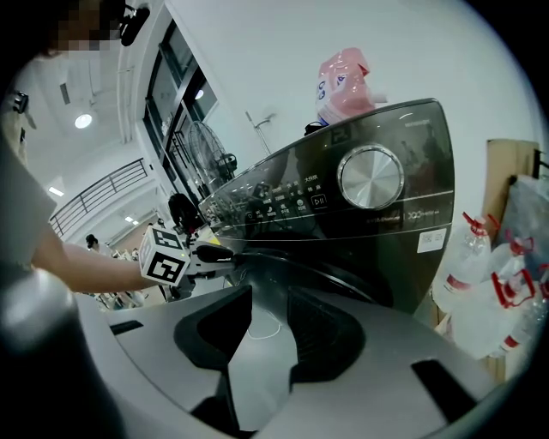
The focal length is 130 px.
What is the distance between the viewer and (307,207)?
170 mm

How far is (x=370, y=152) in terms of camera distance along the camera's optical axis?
0.302ft

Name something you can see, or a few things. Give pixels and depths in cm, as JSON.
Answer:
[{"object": "control knob", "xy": [371, 177], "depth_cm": 10.0}]

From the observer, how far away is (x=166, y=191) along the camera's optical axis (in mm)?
3234

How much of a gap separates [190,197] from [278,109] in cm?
305.4

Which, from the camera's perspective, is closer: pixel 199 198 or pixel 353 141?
pixel 353 141

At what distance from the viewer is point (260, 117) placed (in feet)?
2.605

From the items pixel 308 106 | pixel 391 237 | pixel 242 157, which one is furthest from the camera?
pixel 242 157

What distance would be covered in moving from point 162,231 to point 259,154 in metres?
0.965

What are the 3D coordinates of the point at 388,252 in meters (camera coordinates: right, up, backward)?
(0.154, -0.039, -0.136)

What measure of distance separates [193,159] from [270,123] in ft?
6.613

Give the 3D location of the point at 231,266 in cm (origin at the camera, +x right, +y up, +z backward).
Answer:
(-9.2, -9.7, -27.6)

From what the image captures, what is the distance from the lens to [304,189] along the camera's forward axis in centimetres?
15.9

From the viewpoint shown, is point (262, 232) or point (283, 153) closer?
point (283, 153)

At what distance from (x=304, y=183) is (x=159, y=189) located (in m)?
5.181

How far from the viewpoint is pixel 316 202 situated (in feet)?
0.519

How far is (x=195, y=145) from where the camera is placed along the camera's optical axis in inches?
71.62

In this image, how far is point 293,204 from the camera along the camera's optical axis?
0.588 feet
